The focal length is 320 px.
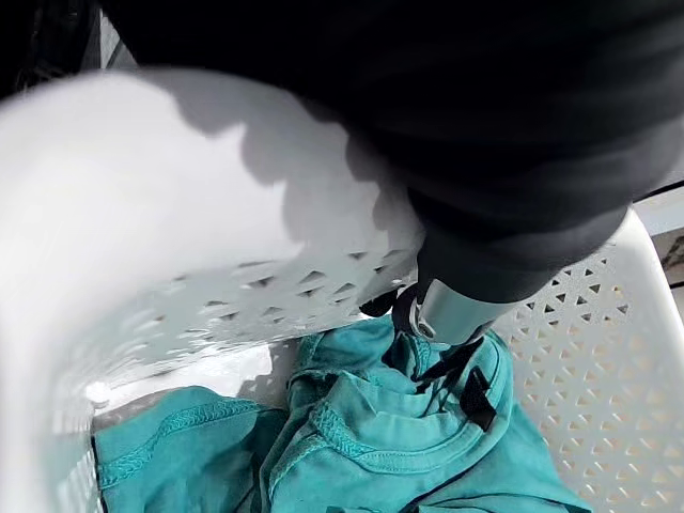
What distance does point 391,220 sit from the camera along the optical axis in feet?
0.20

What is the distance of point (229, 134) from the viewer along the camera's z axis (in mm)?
47

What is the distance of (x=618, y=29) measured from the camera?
0.03 meters

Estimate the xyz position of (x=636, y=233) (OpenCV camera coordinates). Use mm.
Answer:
(156, -18, 176)

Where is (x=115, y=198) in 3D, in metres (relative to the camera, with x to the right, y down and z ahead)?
(-0.030, -0.009, 0.042)

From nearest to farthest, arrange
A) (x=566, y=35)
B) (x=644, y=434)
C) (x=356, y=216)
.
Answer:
1. (x=566, y=35)
2. (x=356, y=216)
3. (x=644, y=434)

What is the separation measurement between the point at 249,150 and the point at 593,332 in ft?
0.75

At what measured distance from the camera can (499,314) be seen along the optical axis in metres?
0.08

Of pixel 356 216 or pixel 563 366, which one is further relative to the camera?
pixel 563 366

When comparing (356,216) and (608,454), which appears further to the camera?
(608,454)

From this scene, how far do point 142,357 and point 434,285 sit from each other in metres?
0.09

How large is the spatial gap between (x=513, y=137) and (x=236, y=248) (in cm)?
4.2

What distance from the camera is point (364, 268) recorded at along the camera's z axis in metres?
0.07

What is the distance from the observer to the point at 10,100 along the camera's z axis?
39 millimetres

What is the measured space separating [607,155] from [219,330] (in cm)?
9.7

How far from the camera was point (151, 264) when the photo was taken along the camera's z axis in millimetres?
41

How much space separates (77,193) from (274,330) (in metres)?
0.10

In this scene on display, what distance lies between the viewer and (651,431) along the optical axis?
7.10 inches

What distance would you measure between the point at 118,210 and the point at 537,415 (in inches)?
10.41

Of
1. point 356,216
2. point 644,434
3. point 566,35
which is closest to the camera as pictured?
point 566,35

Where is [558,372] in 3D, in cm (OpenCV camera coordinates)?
(13.7, 6.9, 21.3)

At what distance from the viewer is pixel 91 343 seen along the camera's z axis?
0.178ft
